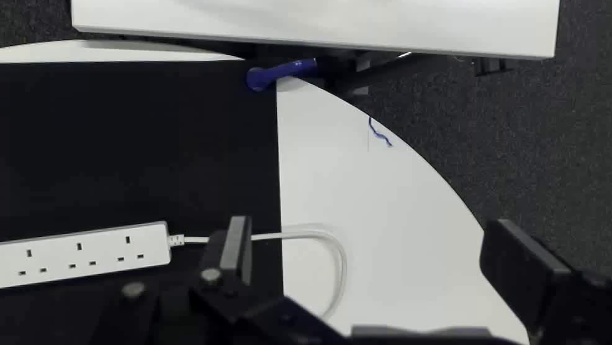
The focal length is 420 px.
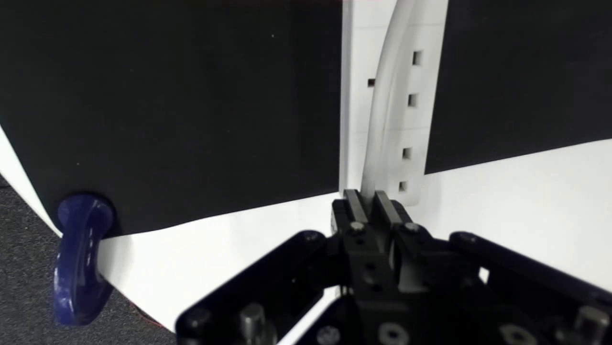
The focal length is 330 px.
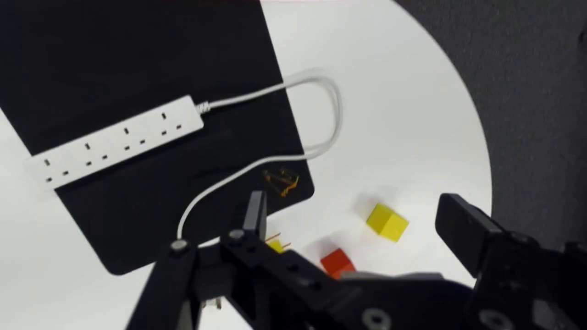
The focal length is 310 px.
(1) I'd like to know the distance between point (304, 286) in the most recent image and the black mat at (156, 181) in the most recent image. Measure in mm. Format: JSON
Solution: {"result_mm": 454}
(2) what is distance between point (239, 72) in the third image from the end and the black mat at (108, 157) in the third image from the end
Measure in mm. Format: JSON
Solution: {"result_mm": 188}
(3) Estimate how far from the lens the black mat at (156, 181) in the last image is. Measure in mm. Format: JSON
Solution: {"result_mm": 486}
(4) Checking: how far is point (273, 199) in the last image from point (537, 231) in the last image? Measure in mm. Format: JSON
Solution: {"result_mm": 2276}
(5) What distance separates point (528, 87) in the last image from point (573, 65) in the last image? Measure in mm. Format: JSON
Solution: {"result_mm": 311}
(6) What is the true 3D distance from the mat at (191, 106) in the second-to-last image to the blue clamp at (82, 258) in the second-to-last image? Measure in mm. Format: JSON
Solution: {"result_mm": 117}
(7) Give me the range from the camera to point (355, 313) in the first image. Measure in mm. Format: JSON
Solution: {"result_mm": 590}
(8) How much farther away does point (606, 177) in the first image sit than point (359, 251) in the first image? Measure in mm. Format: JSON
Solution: {"result_mm": 1087}
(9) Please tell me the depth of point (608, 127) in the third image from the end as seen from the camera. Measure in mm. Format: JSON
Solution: {"result_mm": 1651}
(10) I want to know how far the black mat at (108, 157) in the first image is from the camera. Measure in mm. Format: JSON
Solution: {"result_mm": 496}
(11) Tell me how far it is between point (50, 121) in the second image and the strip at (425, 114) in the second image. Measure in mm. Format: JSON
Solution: {"result_mm": 211}
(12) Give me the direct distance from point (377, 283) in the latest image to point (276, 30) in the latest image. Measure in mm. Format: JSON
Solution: {"result_mm": 458}
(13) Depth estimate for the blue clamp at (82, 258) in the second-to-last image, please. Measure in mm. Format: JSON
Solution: {"result_mm": 202}
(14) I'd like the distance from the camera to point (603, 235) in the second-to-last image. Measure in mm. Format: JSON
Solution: {"result_mm": 299}
